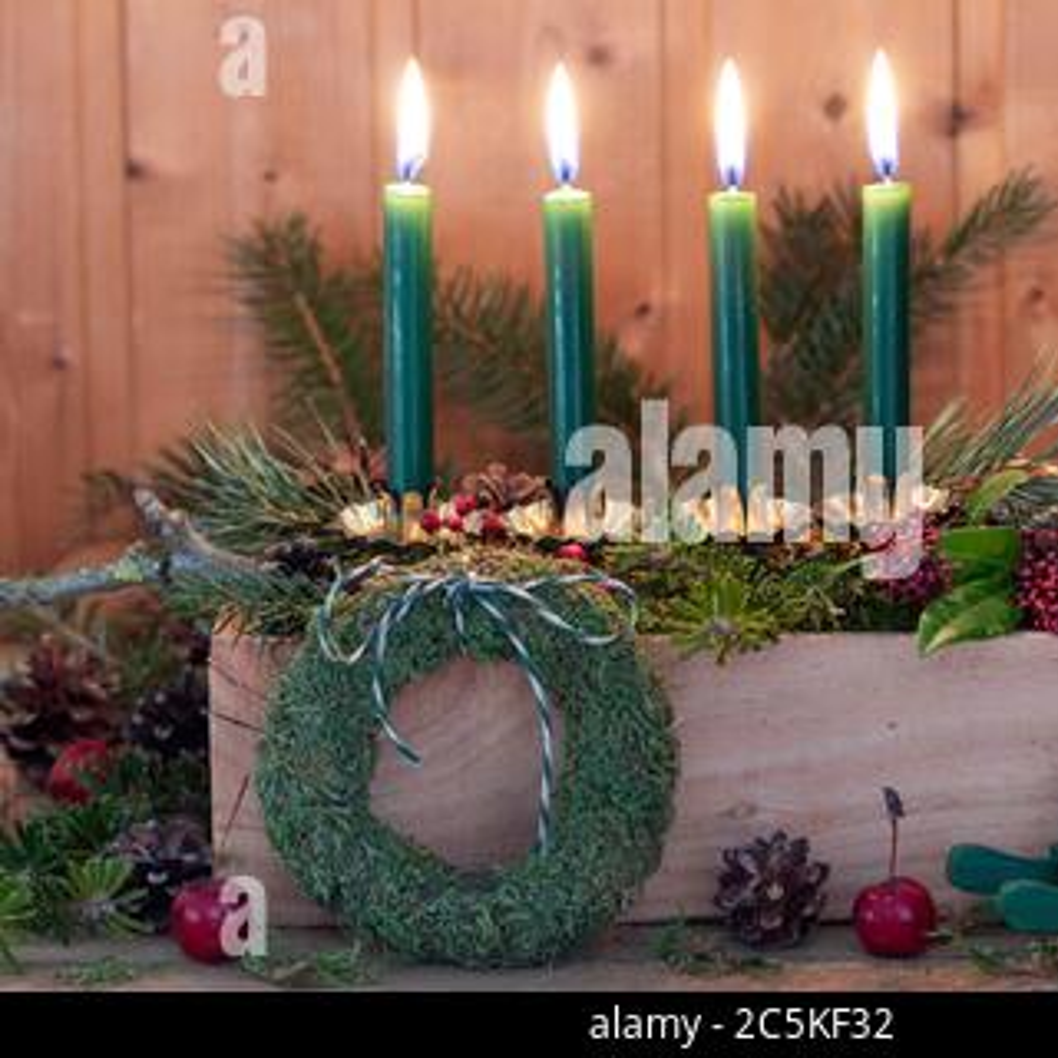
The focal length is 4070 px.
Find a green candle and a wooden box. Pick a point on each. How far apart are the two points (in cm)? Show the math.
Green candle: pixel (408, 302), depth ≈ 127.1 cm
Wooden box: pixel (742, 758), depth ≈ 123.8 cm
Difference in the image plane ≈ 17.5 cm
Depth difference = 127.1 − 123.8 = 3.3 cm
Total distance = √(difference in the image plane² + depth difference²) = √(17.5² + 3.3²) = 17.8 cm
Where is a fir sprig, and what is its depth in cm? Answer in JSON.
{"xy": [838, 285], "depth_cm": 153.1}
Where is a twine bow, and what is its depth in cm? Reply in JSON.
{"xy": [461, 606], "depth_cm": 120.1}
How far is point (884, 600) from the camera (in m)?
1.250
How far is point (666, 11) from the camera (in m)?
1.548
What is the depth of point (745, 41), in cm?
154.9
